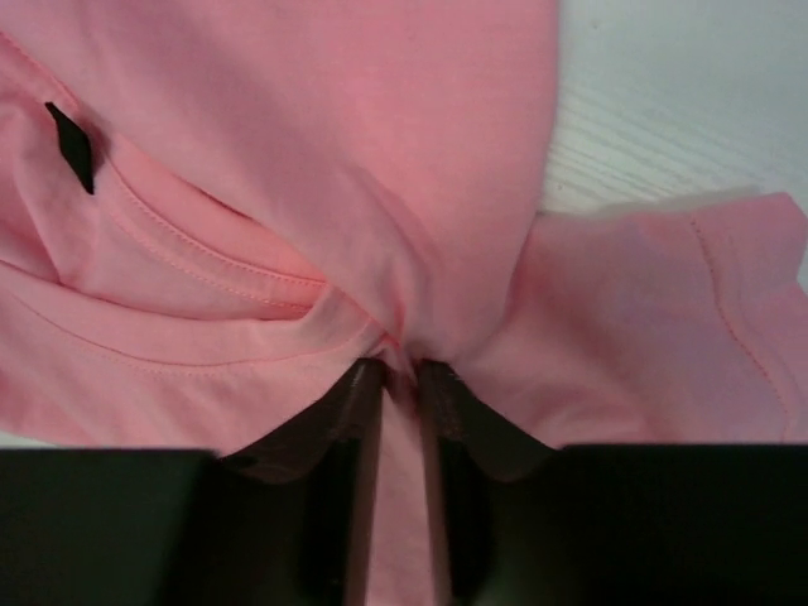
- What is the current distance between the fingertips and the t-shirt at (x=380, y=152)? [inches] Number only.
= 2.5
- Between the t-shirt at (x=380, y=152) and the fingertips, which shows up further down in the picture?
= the fingertips
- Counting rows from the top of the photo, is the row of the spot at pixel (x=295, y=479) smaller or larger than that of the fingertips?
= larger
